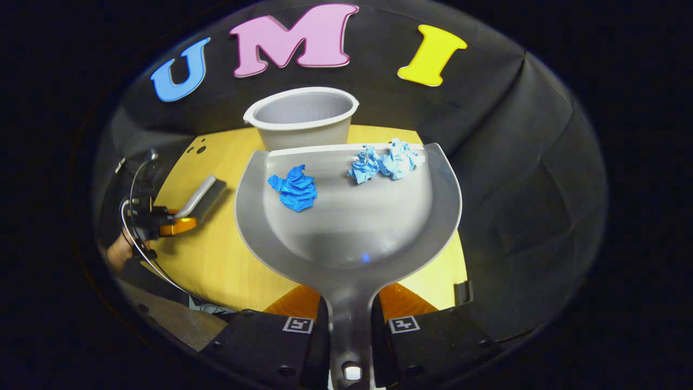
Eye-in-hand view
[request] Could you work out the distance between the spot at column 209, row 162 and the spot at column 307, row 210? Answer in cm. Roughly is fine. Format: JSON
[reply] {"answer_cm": 63}
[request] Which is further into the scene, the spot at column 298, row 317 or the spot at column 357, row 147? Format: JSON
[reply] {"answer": "spot at column 357, row 147"}
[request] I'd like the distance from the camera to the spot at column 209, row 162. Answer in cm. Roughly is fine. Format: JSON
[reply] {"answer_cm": 50}
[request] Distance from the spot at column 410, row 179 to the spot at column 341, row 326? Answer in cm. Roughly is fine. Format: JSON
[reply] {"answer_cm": 16}
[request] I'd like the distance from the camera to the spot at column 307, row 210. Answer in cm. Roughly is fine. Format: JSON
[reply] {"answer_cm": 17}
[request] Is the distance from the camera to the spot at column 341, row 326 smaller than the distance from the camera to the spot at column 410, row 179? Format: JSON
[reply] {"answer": true}
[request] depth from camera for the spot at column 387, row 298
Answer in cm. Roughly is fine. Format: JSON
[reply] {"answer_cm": 9}
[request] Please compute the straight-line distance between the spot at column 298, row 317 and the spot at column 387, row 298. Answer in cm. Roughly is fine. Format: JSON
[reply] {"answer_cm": 6}
